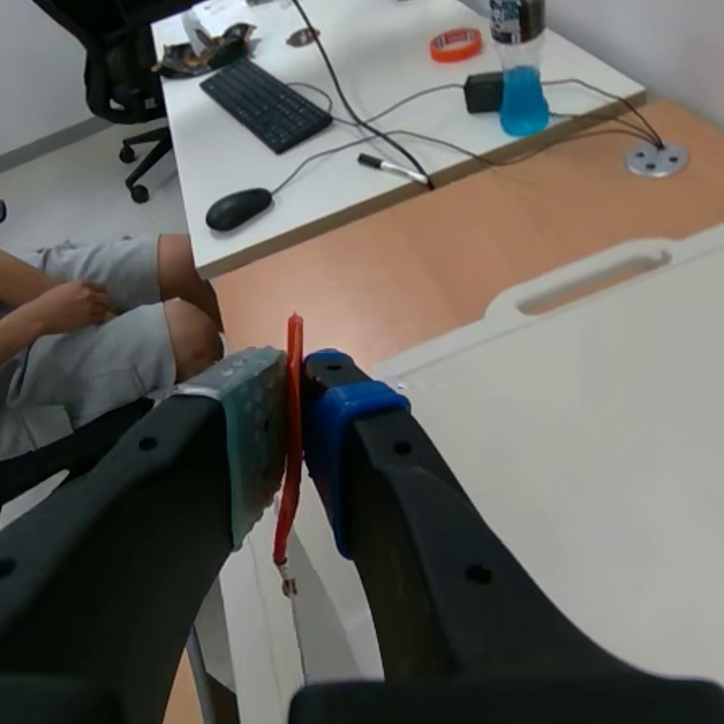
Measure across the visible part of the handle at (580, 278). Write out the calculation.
True size ≈ 13.2 cm
Opposite edges: (486, 316), (673, 243)
Size in pixels = sqrt((673 - 486)^2 + (316 - 243)^2) = 201 px
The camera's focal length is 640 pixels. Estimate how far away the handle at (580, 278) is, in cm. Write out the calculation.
Depth = focal length * true size / size in pixels = 640 * 13.2 / 201 = 42.0 cm
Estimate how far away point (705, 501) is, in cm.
30.5
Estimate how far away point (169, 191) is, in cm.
241.1
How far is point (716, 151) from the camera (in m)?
0.779
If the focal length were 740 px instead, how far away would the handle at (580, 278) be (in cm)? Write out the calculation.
Depth = focal length * true size / size in pixels = 740 * 13.2 / 201 = 48.6 cm
